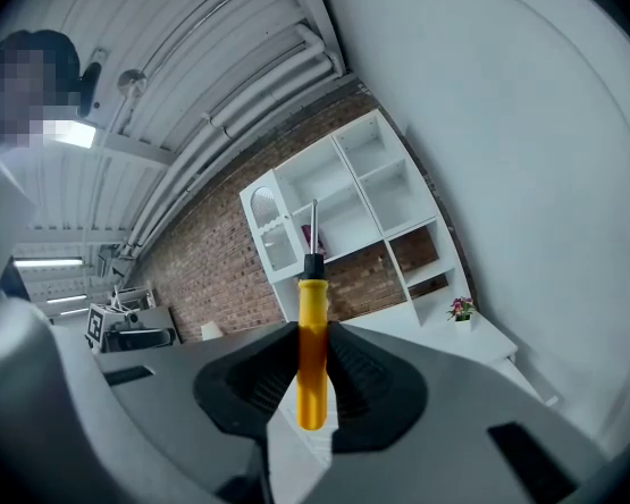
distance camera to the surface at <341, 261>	1.22 m
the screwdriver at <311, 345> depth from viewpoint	0.10 m
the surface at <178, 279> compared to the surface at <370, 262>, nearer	The surface at <370, 262>
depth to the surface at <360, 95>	1.07 m
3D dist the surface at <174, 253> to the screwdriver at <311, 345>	2.69 m
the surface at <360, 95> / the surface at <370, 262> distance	1.36 m
